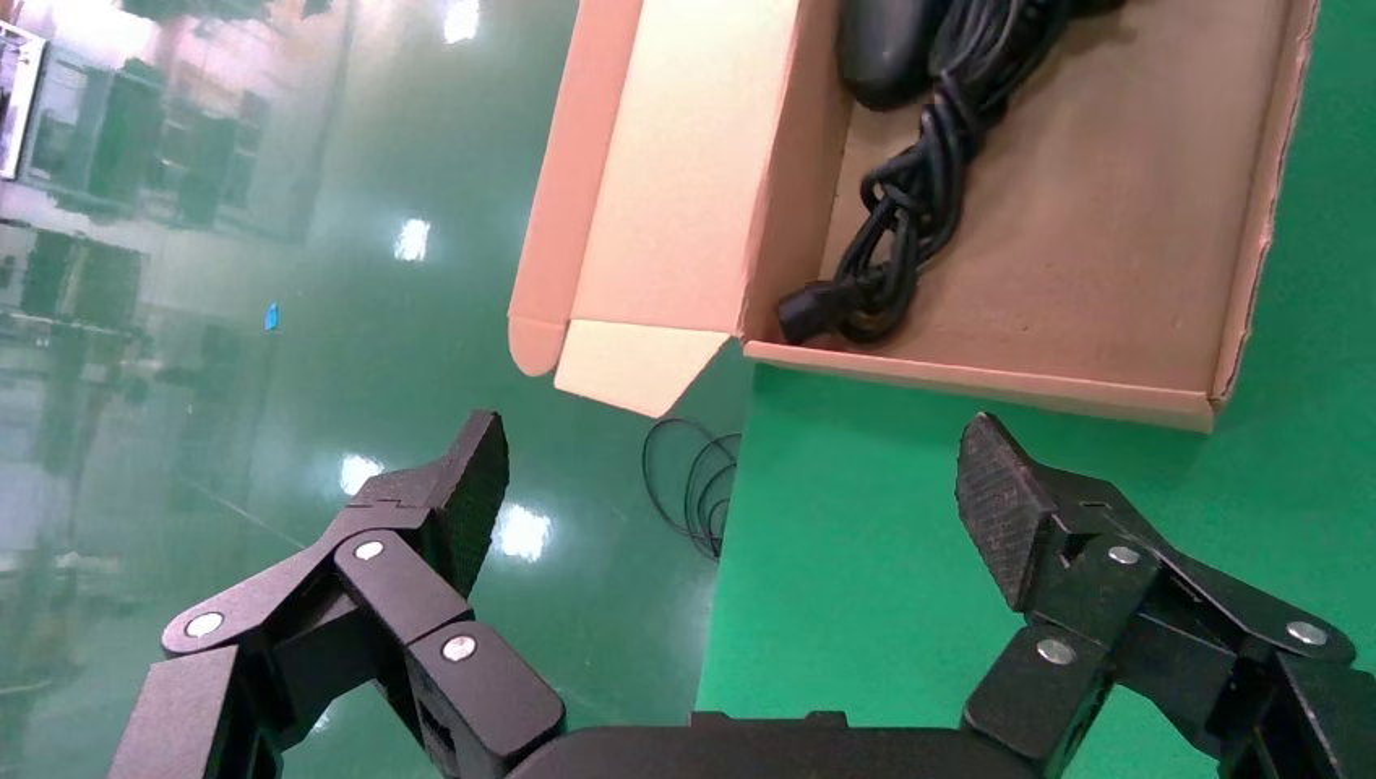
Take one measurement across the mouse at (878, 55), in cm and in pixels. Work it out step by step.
Actual span ≈ 4.0 cm
Opposite edges: (838, 55), (927, 55)
Span in pixels = 927 − 838 = 89 px
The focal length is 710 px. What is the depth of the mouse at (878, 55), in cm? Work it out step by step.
Distance from the camera = focal length × actual span ÷ span in pixels = 710 × 4.0 ÷ 89 = 31.9 cm
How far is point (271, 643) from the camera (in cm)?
9.2
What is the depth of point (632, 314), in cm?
41.5
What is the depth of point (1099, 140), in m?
0.279
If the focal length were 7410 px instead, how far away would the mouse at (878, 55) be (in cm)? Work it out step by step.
Distance from the camera = focal length × actual span ÷ span in pixels = 7410 × 4.0 ÷ 89 = 333.0 cm
